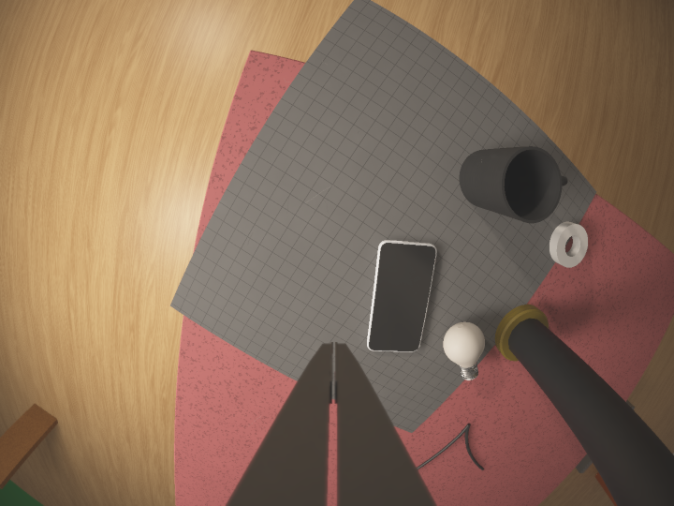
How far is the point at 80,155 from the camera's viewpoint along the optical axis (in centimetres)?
100.5

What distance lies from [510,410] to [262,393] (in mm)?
438

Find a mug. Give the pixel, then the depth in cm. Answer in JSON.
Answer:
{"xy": [522, 182], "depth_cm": 34.4}

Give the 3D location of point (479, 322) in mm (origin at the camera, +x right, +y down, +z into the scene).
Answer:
(207, 101, 432)

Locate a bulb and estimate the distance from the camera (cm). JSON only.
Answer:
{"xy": [464, 348], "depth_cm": 38.0}

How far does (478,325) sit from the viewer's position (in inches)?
17.06

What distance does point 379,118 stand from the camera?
36.2 cm

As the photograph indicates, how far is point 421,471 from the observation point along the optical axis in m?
0.521

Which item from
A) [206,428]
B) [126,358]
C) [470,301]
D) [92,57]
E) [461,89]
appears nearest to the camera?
[461,89]

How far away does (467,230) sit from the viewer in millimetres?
397

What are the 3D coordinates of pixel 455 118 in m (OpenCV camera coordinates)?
(0.147, -0.167, 0.360)

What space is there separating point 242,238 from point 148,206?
904mm

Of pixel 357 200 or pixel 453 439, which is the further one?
pixel 453 439

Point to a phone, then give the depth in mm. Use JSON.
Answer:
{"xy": [401, 295], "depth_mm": 411}

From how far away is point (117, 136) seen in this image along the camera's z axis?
994 millimetres

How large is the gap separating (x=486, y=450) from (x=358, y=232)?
506 mm

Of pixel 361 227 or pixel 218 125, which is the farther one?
pixel 218 125

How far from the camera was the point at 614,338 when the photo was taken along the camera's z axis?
0.452m

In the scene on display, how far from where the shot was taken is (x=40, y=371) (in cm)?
130.6

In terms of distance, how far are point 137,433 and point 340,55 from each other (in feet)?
6.505
